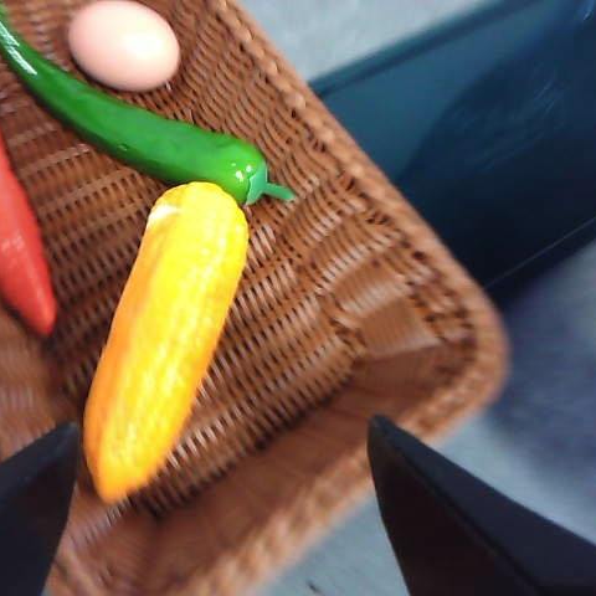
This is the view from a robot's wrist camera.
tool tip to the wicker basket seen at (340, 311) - 16.8 cm
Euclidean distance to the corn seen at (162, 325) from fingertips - 11.2 cm
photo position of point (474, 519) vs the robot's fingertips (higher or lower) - lower
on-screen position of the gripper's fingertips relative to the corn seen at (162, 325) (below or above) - below
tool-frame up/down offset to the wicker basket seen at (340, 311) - down 3.3 cm
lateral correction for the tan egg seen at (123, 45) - left
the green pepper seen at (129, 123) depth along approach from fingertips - 19.2 cm
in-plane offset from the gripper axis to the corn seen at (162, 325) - left 2.7 cm and down 2.0 cm
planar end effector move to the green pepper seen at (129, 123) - left 4.9 cm and up 5.4 cm
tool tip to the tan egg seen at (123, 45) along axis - 21.1 cm
